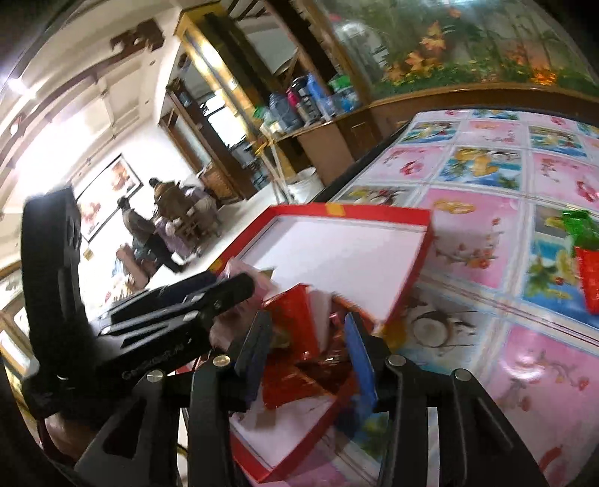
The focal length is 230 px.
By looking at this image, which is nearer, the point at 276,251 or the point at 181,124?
the point at 276,251

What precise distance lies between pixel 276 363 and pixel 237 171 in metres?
3.915

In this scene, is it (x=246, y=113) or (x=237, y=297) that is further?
(x=246, y=113)

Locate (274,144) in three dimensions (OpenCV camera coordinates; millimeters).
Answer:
(-271, -993, 1828)

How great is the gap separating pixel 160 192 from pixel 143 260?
158.2 cm

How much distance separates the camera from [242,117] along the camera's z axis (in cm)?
193.6

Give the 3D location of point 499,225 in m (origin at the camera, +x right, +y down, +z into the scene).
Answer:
(0.192, -0.032, 0.166)

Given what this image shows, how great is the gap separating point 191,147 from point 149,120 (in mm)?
1336

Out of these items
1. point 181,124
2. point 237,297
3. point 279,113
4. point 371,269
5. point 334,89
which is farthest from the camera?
point 181,124

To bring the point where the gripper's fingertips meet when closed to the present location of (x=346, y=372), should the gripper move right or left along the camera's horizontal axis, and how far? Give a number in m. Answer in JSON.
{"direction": "right", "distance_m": 0.027}

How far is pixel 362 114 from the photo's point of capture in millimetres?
1222

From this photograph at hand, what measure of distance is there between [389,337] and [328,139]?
153.8 centimetres

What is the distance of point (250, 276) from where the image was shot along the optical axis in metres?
0.153

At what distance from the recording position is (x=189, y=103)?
278.3 centimetres

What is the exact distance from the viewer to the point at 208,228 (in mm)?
3235

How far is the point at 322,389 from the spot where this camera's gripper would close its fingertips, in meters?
0.060

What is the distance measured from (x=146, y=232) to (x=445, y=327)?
3387 millimetres

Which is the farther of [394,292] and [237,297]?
[394,292]

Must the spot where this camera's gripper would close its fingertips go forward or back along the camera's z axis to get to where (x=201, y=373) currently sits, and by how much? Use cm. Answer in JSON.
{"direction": "back", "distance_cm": 6.2}

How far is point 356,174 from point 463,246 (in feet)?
0.903

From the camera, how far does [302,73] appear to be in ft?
4.882

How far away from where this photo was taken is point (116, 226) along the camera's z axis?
3292 millimetres

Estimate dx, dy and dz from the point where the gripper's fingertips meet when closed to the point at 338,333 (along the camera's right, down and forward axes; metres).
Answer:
(0.025, 0.021, 0.040)

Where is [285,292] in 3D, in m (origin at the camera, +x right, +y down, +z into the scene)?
(-0.019, 0.033, 0.213)

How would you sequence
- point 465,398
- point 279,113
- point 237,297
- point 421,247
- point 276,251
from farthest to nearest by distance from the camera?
point 279,113
point 276,251
point 421,247
point 237,297
point 465,398

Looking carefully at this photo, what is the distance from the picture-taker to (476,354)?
4.41 inches

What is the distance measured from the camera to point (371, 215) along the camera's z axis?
0.252 metres
